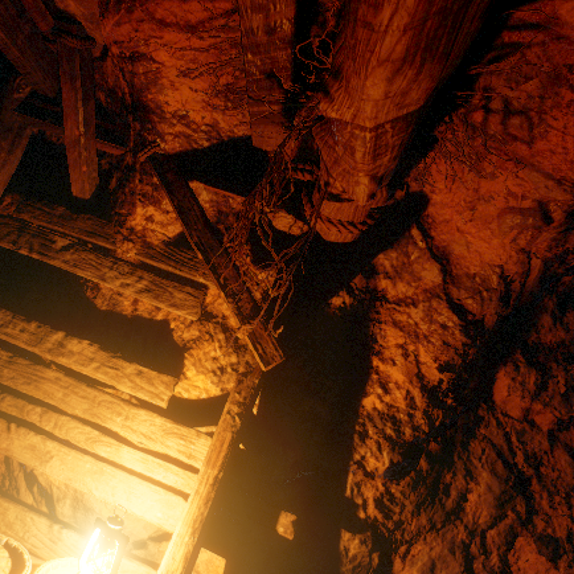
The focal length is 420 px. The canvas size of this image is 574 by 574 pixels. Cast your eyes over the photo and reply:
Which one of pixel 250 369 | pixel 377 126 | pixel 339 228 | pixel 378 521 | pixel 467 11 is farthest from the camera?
pixel 378 521

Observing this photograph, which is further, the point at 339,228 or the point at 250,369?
the point at 250,369

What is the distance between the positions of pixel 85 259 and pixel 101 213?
1.52ft

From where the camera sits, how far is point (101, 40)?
2.80 m

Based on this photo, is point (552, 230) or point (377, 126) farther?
point (552, 230)

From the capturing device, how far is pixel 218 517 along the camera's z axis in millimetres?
3000

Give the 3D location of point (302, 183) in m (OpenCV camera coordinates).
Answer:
(0.08, -0.69, 2.86)

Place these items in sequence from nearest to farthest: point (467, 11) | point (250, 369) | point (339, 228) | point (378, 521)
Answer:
point (467, 11)
point (339, 228)
point (250, 369)
point (378, 521)

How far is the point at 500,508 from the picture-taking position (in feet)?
11.2

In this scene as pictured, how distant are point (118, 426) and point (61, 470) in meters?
0.54

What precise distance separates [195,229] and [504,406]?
2736 millimetres

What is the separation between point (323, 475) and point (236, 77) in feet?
9.69

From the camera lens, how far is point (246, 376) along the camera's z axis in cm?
293

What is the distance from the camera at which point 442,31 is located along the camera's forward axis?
1228mm

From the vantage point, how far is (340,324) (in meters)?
3.30

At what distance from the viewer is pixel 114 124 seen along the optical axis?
329 centimetres

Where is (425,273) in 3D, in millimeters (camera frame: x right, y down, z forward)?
(1011, -99, 3304)

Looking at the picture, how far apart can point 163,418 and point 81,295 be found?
128cm

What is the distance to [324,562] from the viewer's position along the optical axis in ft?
10.7

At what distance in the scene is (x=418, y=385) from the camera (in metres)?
3.29

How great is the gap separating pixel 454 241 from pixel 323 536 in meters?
2.42

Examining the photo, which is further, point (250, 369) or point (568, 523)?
point (568, 523)

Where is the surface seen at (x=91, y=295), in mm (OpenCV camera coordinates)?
(-1656, 74, 3411)
